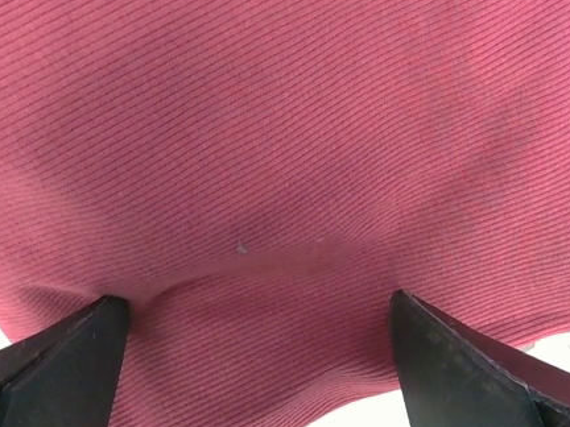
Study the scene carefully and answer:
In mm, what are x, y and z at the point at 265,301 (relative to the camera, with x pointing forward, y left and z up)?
(147, 6, -25)

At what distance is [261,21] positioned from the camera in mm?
124

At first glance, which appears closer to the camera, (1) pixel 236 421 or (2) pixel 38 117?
(2) pixel 38 117

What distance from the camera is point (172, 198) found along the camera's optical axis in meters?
0.129

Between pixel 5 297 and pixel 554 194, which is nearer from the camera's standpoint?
pixel 5 297

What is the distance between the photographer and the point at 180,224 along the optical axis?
131mm

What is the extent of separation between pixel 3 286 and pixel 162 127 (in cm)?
6.1

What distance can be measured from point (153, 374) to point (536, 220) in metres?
0.121

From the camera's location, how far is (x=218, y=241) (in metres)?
0.135

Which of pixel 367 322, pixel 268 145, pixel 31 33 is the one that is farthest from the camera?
pixel 367 322

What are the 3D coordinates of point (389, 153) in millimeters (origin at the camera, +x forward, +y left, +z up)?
(145, -29, 16)

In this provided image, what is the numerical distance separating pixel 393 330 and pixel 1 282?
0.107 m

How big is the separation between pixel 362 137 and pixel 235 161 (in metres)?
0.035

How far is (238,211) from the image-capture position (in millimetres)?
134

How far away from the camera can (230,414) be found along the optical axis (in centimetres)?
14.4

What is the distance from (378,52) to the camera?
136 millimetres

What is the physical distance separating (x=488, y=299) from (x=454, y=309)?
0.012 metres

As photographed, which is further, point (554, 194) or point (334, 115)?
point (554, 194)

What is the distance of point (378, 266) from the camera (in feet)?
0.507

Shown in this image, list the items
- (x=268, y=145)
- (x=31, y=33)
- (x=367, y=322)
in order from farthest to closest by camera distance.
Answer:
(x=367, y=322) > (x=268, y=145) > (x=31, y=33)

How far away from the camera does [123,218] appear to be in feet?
0.419

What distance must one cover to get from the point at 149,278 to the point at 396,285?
0.236 ft

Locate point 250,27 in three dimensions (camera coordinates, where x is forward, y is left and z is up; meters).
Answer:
(0.124, 0.008, 0.044)
